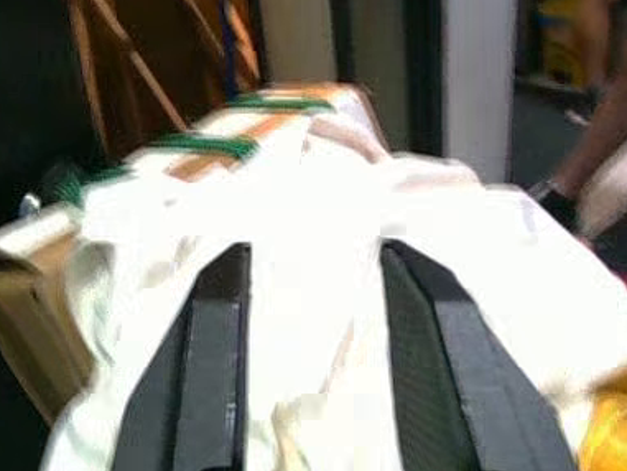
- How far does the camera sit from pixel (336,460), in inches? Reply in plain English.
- In this image, the depth of pixel (336,460) is roughly 6.8 inches.
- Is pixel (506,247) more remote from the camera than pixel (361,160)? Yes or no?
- no
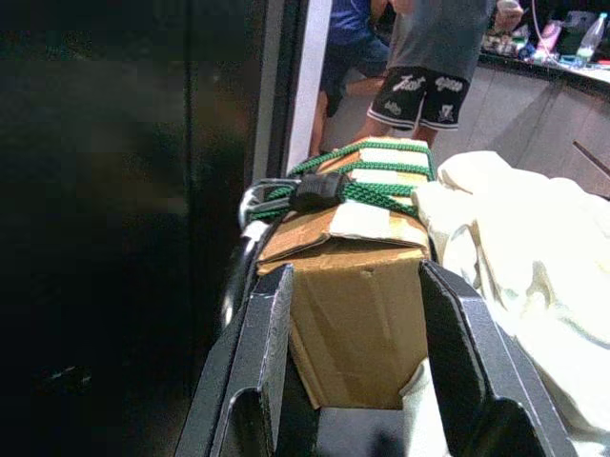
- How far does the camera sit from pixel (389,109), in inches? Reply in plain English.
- In this image, the depth of pixel (389,109) is roughly 47.1 inches.
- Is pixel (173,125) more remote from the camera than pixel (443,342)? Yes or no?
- yes
